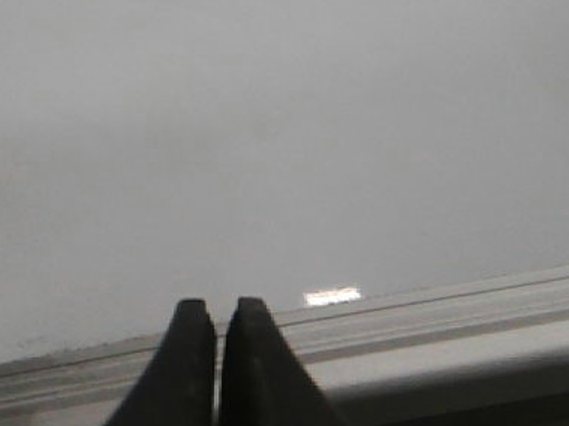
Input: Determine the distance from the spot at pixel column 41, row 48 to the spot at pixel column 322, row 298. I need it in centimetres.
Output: 8.3
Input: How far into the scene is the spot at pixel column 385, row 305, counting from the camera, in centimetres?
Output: 16.1
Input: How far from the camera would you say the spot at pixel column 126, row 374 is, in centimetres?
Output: 15.7
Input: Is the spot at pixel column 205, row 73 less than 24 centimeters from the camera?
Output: Yes.
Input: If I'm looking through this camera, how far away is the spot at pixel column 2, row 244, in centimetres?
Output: 15.6
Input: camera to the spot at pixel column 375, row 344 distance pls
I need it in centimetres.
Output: 16.3
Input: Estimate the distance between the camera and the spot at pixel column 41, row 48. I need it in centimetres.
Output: 15.9
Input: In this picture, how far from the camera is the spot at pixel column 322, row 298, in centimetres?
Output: 16.1
